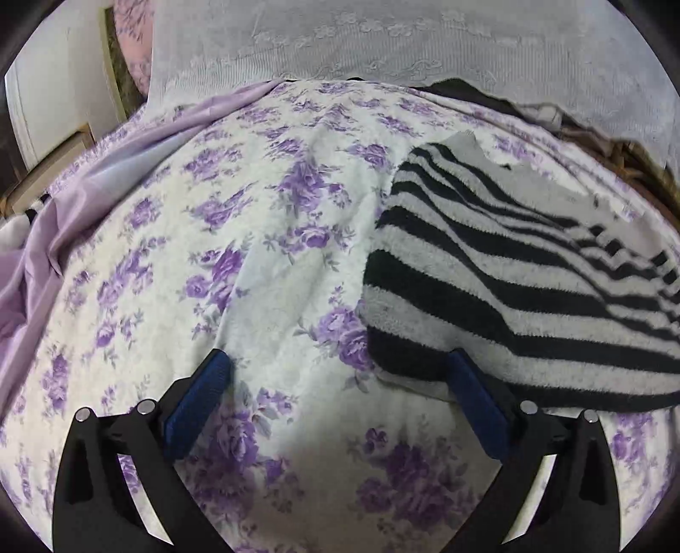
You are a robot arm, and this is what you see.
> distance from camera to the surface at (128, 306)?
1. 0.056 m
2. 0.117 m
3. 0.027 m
2.
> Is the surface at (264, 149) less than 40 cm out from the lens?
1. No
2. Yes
2.
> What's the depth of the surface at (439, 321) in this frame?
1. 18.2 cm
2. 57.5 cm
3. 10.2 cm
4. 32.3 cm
3.
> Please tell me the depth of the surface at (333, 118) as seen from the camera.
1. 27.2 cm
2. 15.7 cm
1.
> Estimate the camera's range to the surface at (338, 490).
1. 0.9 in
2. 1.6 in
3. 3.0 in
3.
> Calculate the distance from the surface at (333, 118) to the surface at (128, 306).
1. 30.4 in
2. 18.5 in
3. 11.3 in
3.
